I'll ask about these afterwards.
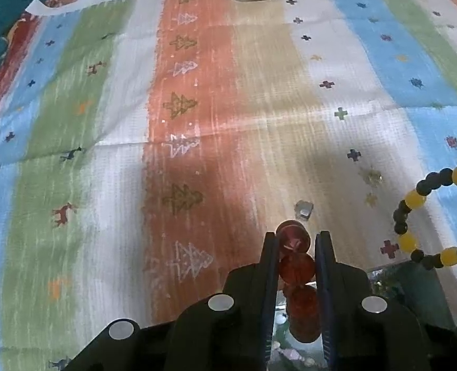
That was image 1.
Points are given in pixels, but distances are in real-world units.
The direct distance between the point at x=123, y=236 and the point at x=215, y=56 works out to 27.8 centimeters.
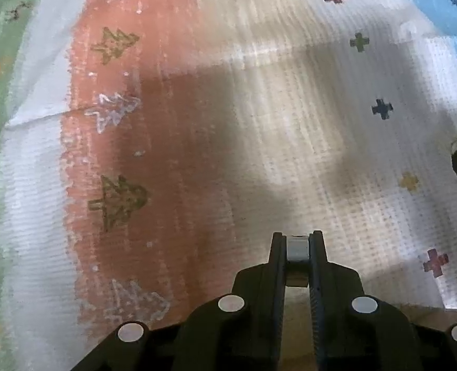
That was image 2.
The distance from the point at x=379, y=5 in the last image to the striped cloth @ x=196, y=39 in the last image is 16.2 centimeters.
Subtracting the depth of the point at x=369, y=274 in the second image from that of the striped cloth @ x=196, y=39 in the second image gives 5.4 centimeters.
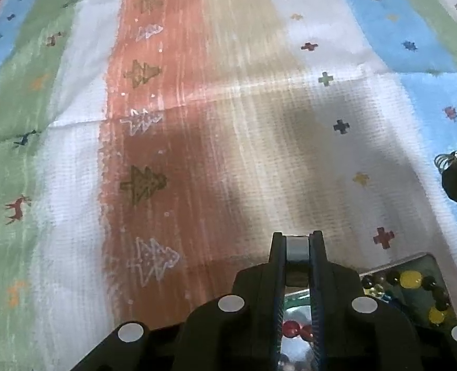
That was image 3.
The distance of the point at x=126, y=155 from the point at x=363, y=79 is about 25.6 centimeters.
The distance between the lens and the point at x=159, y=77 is 32.7 centimeters.
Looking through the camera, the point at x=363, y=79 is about 31.3 centimeters away.
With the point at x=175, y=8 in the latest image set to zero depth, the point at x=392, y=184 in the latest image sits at -11.2 centimeters.
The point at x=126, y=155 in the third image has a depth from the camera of 28.7 centimeters.
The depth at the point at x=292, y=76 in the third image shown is 32.0 centimeters.
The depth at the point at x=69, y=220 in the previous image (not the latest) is 20.0 centimeters.
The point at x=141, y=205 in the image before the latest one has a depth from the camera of 20.0 centimeters.
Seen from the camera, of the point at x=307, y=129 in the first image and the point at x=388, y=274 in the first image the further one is the point at x=307, y=129 in the first image.
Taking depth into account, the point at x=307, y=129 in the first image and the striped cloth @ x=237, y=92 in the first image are 10.3 centimeters apart.
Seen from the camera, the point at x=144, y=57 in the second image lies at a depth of 23.2 centimeters.
